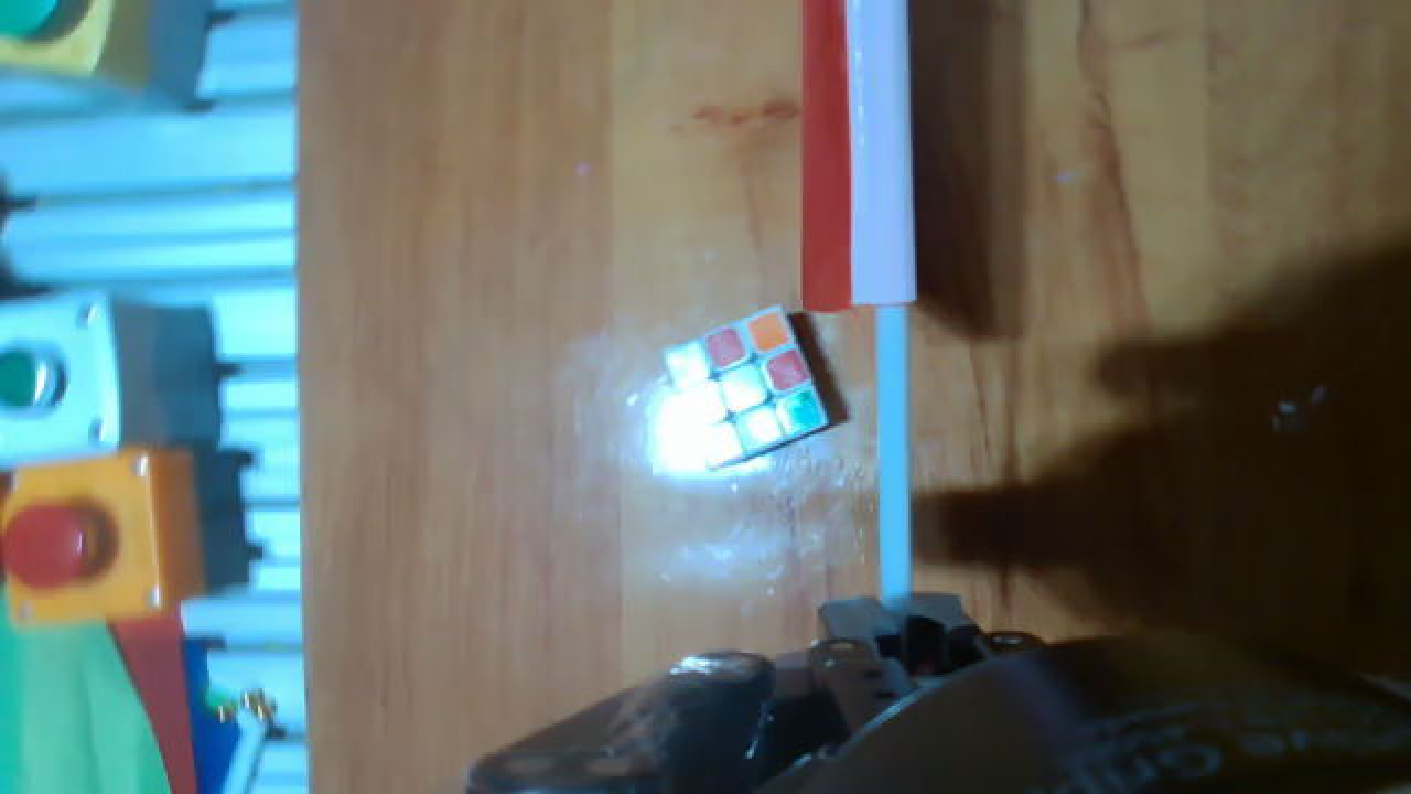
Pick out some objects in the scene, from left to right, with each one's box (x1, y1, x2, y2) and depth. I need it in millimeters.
1. orange box with red button: [0, 448, 205, 626], 470 mm
2. white box with green button: [0, 291, 220, 470], 473 mm
3. small rubik's cube: [666, 307, 829, 468], 425 mm

